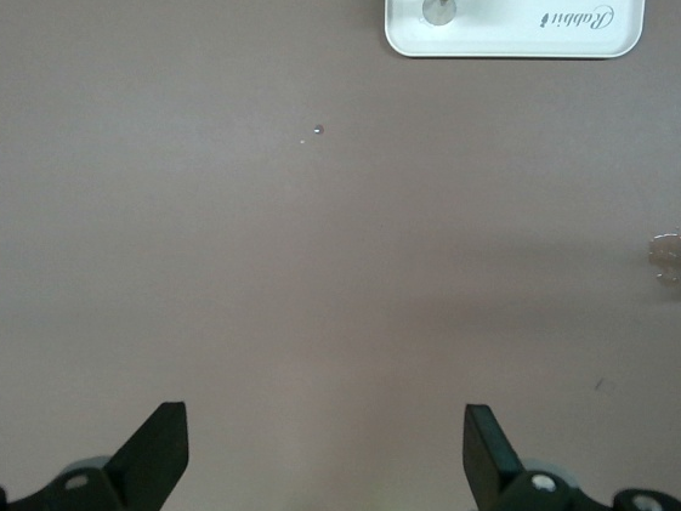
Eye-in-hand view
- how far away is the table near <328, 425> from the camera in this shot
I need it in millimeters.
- 659 millimeters.
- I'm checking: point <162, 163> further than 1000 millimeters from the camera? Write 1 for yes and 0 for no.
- 0
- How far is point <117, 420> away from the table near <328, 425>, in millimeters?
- 302 millimeters.
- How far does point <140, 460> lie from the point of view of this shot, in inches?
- 5 inches.
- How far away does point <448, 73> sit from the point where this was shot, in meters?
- 0.58 meters.
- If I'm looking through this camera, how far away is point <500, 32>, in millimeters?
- 565 millimeters.
